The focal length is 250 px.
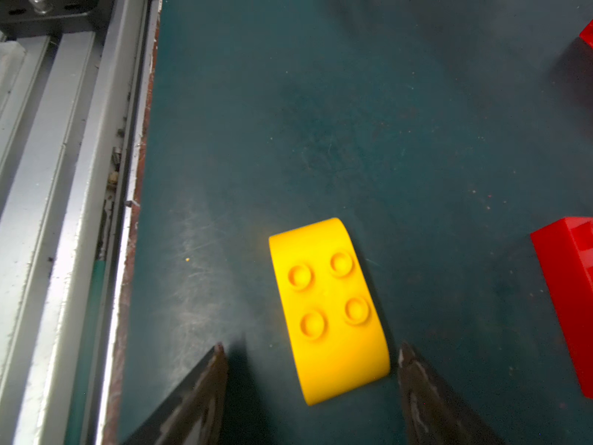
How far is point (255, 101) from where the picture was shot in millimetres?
157

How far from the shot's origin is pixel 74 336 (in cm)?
10.7

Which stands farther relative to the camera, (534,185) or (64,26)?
(64,26)

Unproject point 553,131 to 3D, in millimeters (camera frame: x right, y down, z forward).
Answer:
(159, -53, 147)

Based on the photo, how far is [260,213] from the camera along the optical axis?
12.8cm

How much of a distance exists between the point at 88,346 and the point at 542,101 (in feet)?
0.921

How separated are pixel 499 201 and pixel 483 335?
2.62 inches

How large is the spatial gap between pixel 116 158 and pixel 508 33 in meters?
0.286

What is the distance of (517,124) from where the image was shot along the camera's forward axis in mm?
149

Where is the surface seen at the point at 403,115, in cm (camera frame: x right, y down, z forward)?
(6.7, -6.2, 15.2)

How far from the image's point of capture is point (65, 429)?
9.6cm

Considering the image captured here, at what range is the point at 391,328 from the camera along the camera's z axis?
0.107m

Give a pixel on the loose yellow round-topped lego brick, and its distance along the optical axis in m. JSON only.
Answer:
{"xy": [325, 308], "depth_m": 0.091}

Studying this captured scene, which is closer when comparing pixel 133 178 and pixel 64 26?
pixel 133 178

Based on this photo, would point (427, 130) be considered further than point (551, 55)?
No

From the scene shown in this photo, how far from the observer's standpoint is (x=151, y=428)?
2.43 inches

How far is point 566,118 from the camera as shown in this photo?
5.95 inches

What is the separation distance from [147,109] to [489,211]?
0.204 meters
